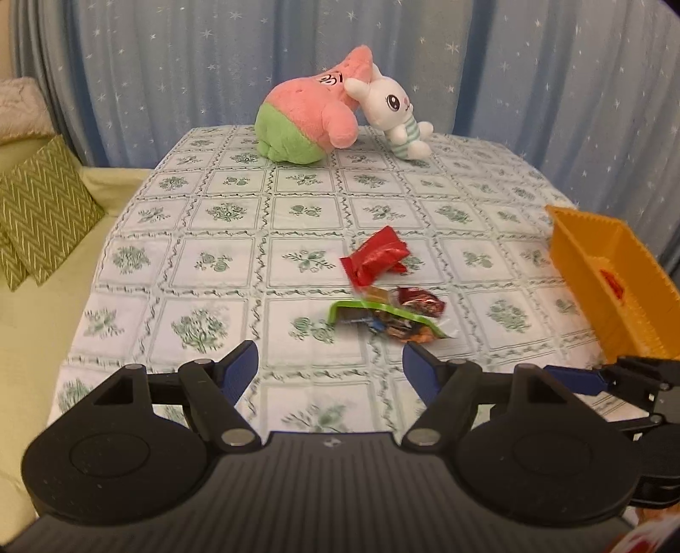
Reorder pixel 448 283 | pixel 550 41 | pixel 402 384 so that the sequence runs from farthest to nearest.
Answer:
pixel 550 41, pixel 448 283, pixel 402 384

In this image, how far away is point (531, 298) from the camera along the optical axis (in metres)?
0.313

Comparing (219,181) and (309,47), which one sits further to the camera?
(309,47)

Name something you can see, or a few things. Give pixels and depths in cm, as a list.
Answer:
- pink-and-green plush [310, 116]: 42.1 cm
- dark red packet [419, 300]: 28.2 cm
- big red wrapper [376, 255]: 30.1 cm
- white bunny plush [392, 113]: 46.6 cm
- green-edged wrapper [382, 317]: 25.1 cm

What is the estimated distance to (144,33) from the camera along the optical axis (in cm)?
63.0

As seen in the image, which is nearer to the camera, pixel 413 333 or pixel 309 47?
pixel 413 333

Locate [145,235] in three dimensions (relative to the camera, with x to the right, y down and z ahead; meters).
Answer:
(-0.227, -0.041, 0.339)

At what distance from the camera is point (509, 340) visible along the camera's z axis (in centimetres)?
27.0

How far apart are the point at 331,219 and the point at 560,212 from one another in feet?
1.041

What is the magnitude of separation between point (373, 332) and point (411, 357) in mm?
147

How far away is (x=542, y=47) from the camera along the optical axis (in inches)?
20.75

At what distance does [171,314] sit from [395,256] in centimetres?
21.8

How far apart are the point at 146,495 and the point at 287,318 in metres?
0.239

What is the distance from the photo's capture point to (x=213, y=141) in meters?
0.568

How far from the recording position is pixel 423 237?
1.226 ft

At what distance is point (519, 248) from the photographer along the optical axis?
377 millimetres

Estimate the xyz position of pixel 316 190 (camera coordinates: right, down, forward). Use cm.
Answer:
(-2.1, -11.0, 43.3)

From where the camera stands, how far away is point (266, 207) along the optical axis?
1.294 feet
